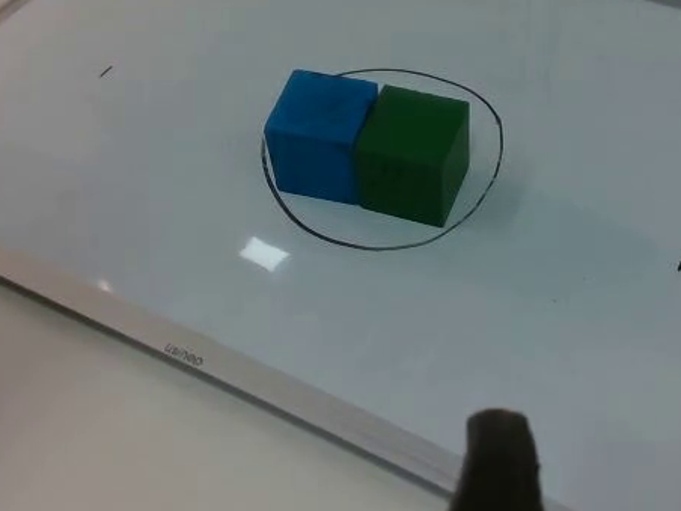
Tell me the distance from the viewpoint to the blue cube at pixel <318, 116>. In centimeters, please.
Roughly 48.3 centimeters
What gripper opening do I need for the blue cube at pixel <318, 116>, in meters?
Roughly 0.049 meters
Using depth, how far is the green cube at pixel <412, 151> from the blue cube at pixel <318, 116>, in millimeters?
Roughly 56 millimeters
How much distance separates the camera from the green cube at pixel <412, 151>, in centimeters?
Roughly 46.6 centimeters
